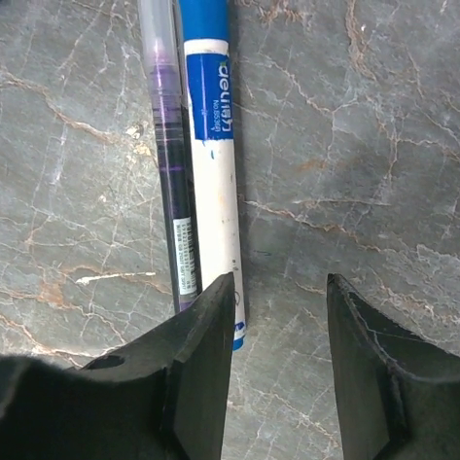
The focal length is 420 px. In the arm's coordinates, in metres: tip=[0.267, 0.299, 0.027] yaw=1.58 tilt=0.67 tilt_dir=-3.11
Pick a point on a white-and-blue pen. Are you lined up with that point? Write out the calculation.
White-and-blue pen: at (217, 174)
Where the gripper would land if lowered straight down: (282, 267)
Gap right in the image ≈ -0.023 m
Gap up in the image ≈ 0.037 m
Image right, in the arm's axes = (cos(yaw), sin(yaw)) = (cos(1.58), sin(1.58)) = (-0.009, 1.000)
Image up, in the arm's axes = (-sin(yaw), cos(yaw)) = (-1.000, -0.009)
Move = gap right × image right + gap up × image up = -0.023 × (-0.009, 1.000) + 0.037 × (-1.000, -0.009) = (-0.037, -0.023) m
Goal = tip + move = (0.267, 0.299) + (-0.037, -0.023) = (0.230, 0.276) m
Length of the move = √((-0.037)² + (-0.023)²) = 0.044 m
Lined up (within 0.02 m)? 0.044 ≥ 0.02, so no
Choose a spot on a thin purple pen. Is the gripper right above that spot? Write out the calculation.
Thin purple pen: at (172, 165)
Where the gripper would land if lowered straight down: (282, 267)
Gap right in the image ≈ -0.039 m
Gap up in the image ≈ 0.040 m
Image right, in the arm's axes = (cos(yaw), sin(yaw)) = (cos(1.58), sin(1.58)) = (-0.009, 1.000)
Image up, in the arm's axes = (-sin(yaw), cos(yaw)) = (-1.000, -0.009)
Move = gap right × image right + gap up × image up = -0.039 × (-0.009, 1.000) + 0.040 × (-1.000, -0.009) = (-0.040, -0.039) m
Goal = tip + move = (0.267, 0.299) + (-0.040, -0.039) = (0.227, 0.260) m
Length of the move = √((-0.040)² + (-0.039)²) = 0.056 m
Lined up (within 0.02 m)? 0.056 ≥ 0.02, so no
